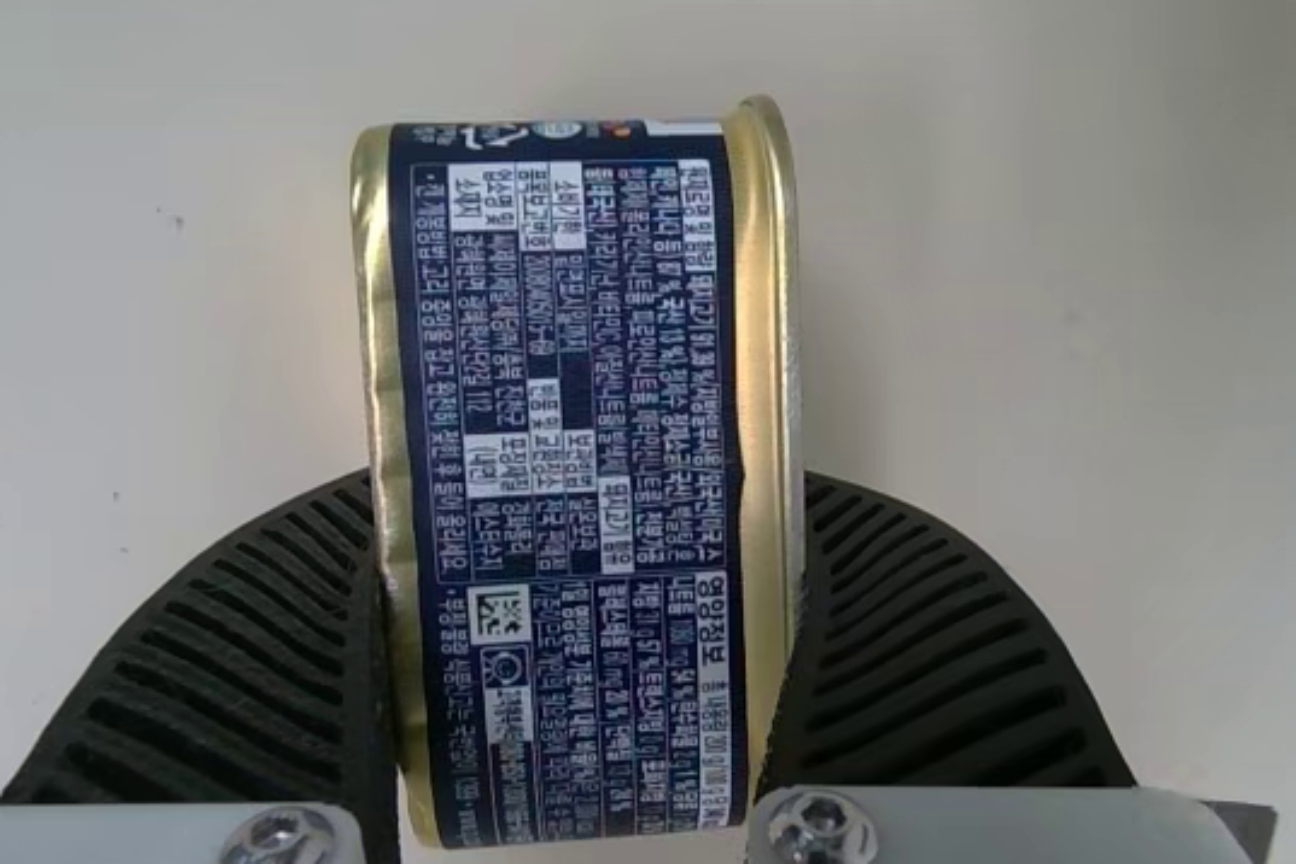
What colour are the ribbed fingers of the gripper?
The ribbed fingers are black.
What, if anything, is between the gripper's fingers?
A can with a printed label is between the gripper's fingers.
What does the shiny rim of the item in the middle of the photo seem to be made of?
Gold-coloured metal
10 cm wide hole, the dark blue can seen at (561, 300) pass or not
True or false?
true
